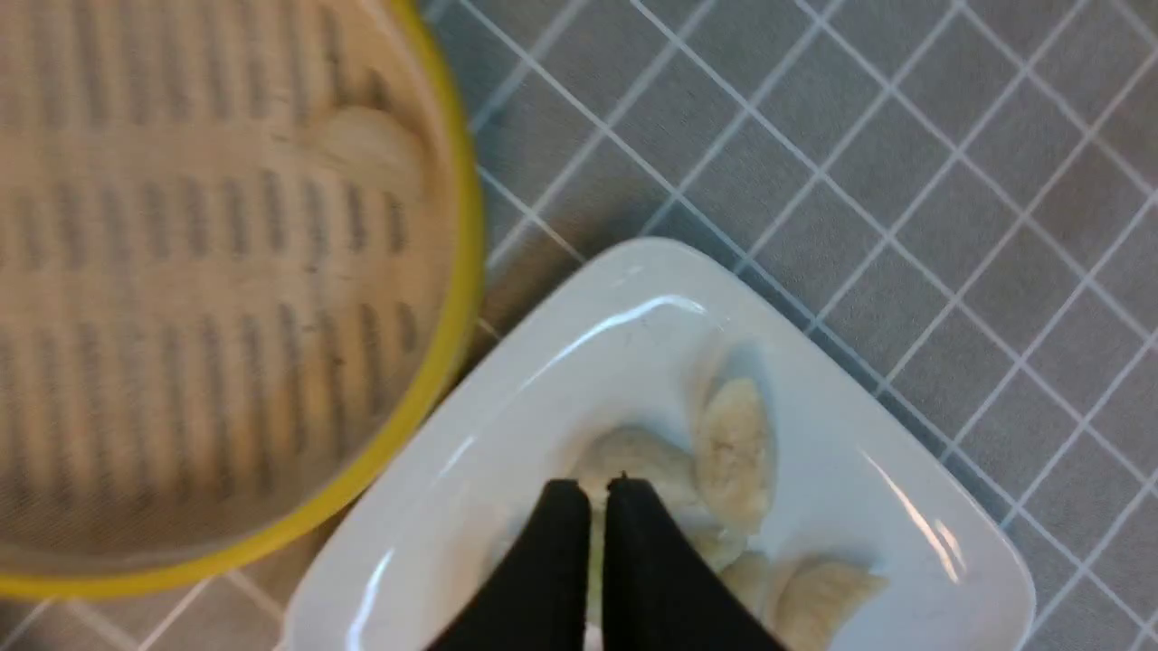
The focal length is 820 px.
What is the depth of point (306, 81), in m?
0.27
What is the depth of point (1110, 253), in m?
0.36
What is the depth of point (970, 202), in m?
0.35
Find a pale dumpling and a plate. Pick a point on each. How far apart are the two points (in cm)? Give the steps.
Pale dumpling: at (734, 437), depth ≈ 31.6 cm
Plate: at (653, 326), depth ≈ 32.3 cm
Difference across the image ≈ 5.3 cm
Depth difference = 32.3 - 31.6 = 0.7 cm
Distance = √(difference across the image² + depth difference²) = √(5.3² + 0.7²) = 5.3 cm
